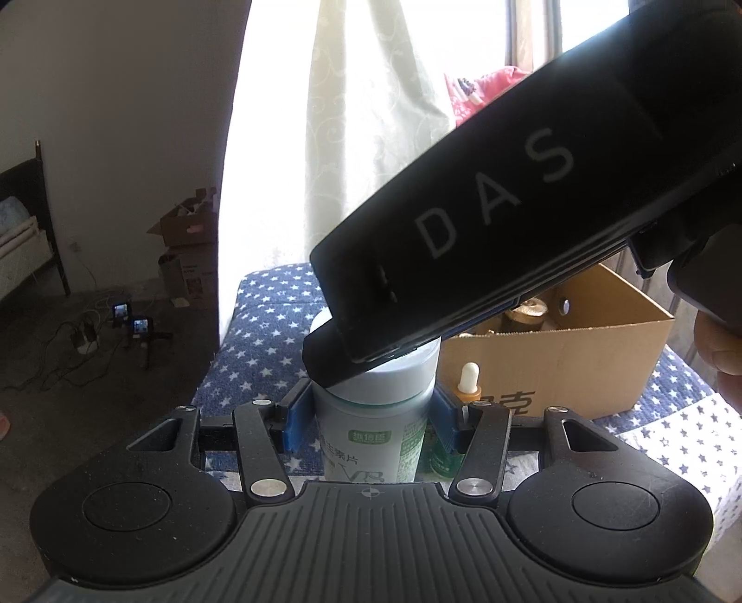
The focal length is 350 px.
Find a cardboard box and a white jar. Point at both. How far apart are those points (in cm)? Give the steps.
Cardboard box: pixel (593, 367), depth ≈ 24.2 cm
White jar: pixel (372, 417), depth ≈ 11.6 cm
Gap across the image ≈ 18.4 cm
Depth gap = 24.2 − 11.6 = 12.6 cm
Straight-line distance = √(gap across the image² + depth gap²) = √(18.4² + 12.6²) = 22.3 cm
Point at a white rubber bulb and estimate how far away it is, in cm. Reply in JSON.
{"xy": [470, 373], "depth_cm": 21.4}
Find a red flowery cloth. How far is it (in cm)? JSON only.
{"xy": [470, 97], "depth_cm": 146.4}
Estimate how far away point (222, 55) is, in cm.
122.3
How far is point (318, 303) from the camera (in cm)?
49.8
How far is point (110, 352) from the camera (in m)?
1.118
